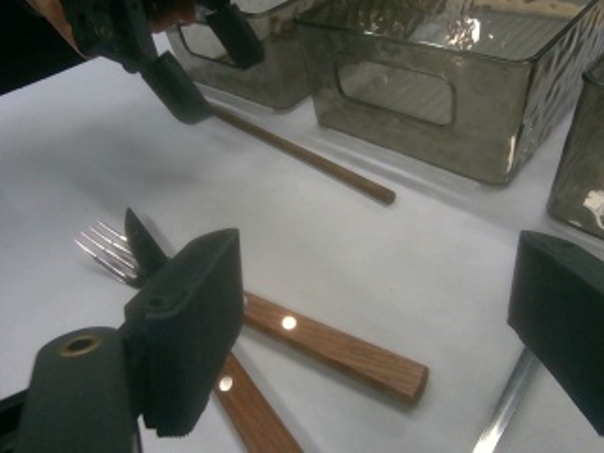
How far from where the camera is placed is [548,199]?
200mm

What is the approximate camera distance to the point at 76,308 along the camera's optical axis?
229 mm

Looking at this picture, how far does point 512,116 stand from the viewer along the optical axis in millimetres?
194

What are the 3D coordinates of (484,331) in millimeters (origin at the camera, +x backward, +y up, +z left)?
(-171, -45, -79)

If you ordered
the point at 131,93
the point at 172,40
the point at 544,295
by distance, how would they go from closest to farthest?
the point at 544,295 → the point at 172,40 → the point at 131,93

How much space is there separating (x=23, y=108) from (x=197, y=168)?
0.815 feet

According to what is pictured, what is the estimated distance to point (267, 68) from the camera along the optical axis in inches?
12.28

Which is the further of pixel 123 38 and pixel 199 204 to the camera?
pixel 199 204

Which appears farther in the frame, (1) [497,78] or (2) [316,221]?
(2) [316,221]

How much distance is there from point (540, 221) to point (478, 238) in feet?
0.12

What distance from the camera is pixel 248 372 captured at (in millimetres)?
183

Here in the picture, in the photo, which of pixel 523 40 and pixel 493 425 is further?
pixel 523 40

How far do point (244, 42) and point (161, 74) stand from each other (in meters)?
0.09

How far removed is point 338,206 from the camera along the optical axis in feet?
0.80

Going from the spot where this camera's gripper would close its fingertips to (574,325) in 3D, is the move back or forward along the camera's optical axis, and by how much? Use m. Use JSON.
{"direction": "back", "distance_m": 0.039}

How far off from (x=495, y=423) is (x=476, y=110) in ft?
0.48

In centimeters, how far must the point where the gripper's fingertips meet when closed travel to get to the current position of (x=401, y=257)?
10.3

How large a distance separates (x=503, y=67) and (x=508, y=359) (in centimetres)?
12.9

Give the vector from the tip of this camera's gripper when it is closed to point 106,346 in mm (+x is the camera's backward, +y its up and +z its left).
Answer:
(45, -12, 49)

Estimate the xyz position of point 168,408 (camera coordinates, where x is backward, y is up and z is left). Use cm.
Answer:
(-7.1, -3.0, 2.2)

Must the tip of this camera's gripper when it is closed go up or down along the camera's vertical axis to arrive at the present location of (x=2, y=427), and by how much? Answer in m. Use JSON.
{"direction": "down", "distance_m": 0.021}

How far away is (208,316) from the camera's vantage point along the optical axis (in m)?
0.08

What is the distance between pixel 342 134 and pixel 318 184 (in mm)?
54

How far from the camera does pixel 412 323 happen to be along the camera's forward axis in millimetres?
181

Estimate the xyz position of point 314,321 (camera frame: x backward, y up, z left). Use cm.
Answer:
(-18.0, -4.2, -0.6)

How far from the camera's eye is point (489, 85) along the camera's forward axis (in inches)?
7.40

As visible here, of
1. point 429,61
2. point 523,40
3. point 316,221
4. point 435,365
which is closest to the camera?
point 435,365
